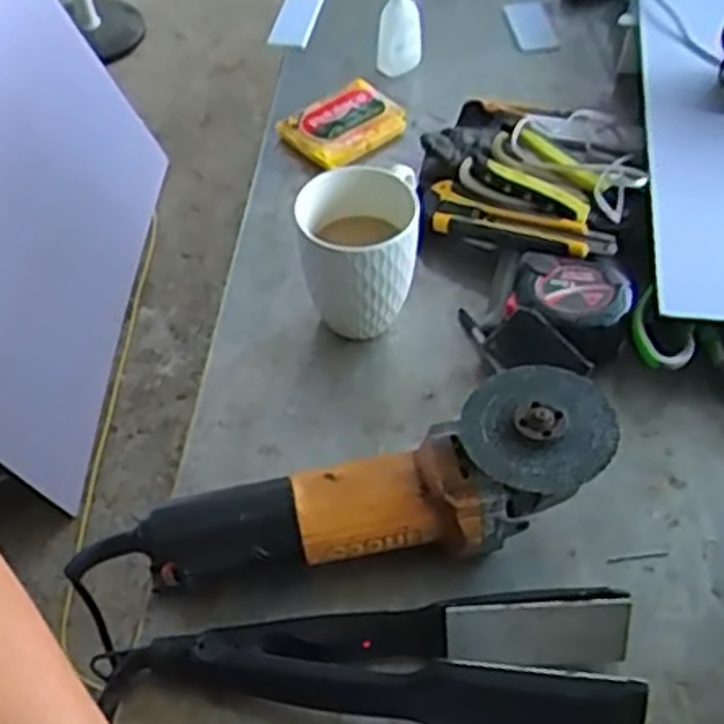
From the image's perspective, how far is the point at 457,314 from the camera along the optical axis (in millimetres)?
711

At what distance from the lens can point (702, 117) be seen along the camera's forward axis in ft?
2.637

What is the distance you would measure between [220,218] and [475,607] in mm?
1466

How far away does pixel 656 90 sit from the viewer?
0.848m

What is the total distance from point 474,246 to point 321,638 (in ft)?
1.180

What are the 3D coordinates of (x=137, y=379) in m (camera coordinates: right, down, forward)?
(-0.410, 0.033, 1.653)

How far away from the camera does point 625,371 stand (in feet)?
2.176

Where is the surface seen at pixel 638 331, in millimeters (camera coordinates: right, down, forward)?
(190, -20, 645)

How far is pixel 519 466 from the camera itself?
510 mm

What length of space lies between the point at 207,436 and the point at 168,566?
12.7 centimetres

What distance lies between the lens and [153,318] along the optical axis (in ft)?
5.558

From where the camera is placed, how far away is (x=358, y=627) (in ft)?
1.668

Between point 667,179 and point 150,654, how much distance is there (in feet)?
2.023

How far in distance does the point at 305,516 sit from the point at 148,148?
150.8cm

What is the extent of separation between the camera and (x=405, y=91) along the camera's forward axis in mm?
884

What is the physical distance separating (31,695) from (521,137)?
0.611 meters

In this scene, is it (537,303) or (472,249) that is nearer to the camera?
(537,303)

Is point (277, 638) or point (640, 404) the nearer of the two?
point (277, 638)

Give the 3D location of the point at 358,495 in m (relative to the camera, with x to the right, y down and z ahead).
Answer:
(-0.002, 0.080, 0.539)

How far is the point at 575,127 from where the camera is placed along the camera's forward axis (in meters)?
0.840

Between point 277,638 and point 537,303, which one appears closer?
point 277,638

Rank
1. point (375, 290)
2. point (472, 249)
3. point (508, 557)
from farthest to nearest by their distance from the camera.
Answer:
point (472, 249) → point (375, 290) → point (508, 557)

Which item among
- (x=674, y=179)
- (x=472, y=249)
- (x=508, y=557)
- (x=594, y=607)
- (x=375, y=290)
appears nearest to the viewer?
(x=594, y=607)
